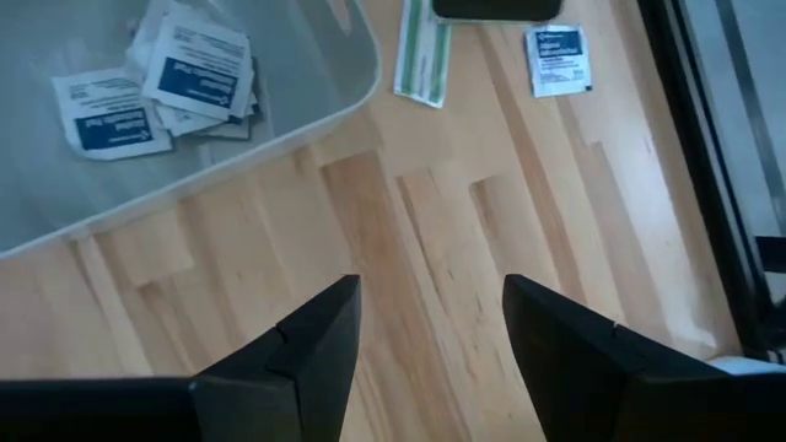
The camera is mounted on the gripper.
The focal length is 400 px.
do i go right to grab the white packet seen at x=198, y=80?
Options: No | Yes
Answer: No
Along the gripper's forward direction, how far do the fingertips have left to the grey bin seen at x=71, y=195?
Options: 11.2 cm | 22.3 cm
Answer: 11.2 cm
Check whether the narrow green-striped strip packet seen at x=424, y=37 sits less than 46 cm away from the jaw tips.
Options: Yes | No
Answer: Yes
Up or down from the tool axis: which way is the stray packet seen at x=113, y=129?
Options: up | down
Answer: up
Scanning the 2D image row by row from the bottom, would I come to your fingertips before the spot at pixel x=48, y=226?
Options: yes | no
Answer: yes
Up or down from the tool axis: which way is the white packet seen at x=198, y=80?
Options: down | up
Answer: up
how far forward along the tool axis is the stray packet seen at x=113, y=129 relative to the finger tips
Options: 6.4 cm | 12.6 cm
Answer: 12.6 cm
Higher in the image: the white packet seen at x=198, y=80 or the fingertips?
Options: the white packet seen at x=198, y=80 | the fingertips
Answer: the white packet seen at x=198, y=80
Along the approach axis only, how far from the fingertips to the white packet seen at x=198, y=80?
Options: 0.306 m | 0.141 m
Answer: 0.141 m
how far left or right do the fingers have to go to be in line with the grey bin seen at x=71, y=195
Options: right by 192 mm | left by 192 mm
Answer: left by 192 mm
